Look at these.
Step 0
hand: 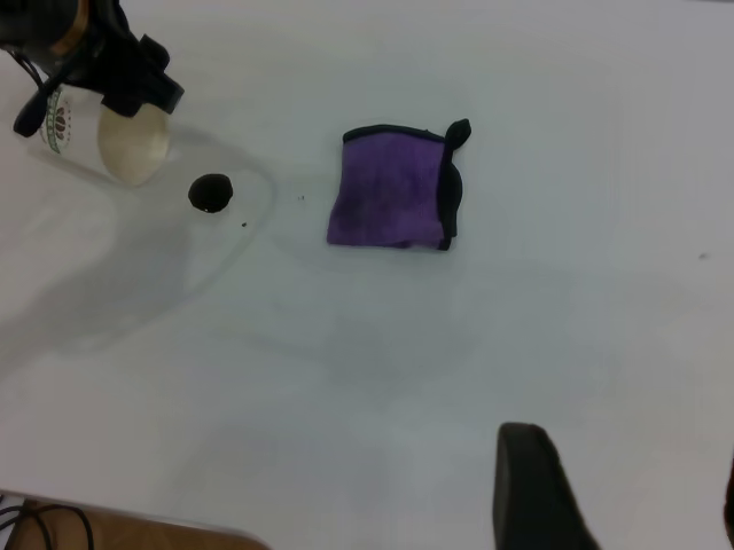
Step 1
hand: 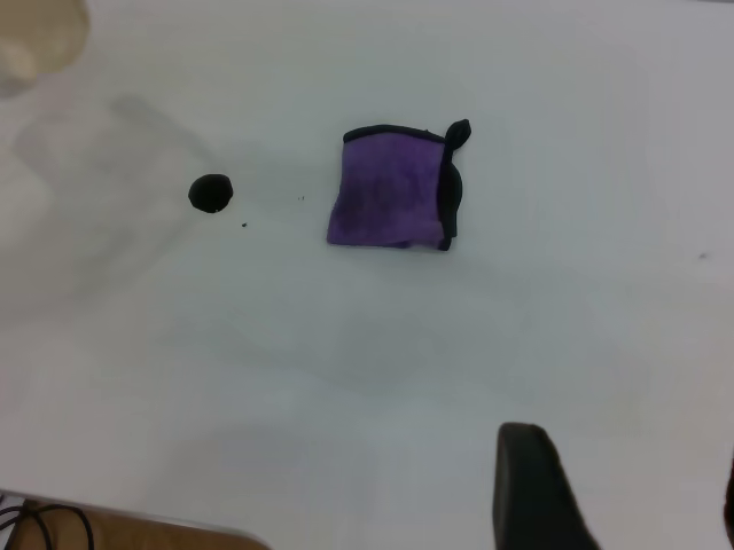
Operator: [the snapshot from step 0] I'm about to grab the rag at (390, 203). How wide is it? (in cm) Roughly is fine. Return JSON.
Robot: {"value_cm": 10}
